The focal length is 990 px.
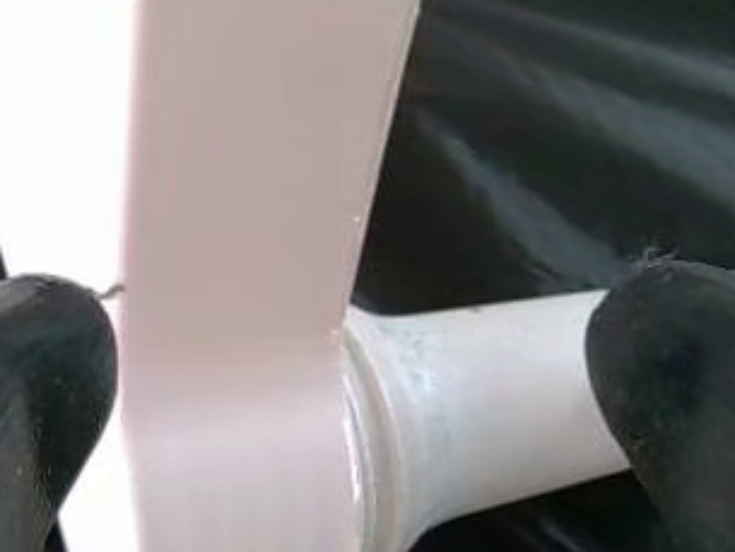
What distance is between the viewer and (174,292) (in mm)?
129

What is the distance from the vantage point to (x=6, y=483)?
0.07 meters

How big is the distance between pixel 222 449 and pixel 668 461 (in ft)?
0.25

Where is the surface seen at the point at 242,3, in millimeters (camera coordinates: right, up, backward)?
(-14, 31, -111)

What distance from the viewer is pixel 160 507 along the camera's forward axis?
144 mm

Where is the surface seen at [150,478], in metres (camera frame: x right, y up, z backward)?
(-0.032, -0.030, -0.141)

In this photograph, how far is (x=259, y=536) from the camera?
0.505 feet

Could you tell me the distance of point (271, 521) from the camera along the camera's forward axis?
0.505 feet

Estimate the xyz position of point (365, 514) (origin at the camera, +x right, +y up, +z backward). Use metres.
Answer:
(-0.001, -0.039, -0.163)

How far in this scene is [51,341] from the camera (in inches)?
3.23

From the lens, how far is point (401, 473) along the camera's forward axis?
164mm

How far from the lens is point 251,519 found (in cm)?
15.2

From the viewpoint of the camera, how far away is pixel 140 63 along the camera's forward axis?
0.361 feet
